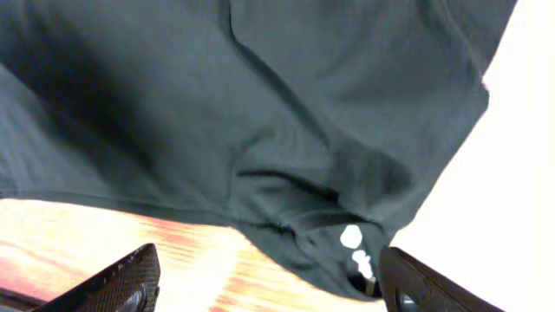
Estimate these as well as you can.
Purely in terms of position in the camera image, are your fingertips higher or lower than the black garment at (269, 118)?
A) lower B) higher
A

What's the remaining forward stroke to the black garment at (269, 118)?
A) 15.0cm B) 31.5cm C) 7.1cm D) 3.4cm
A

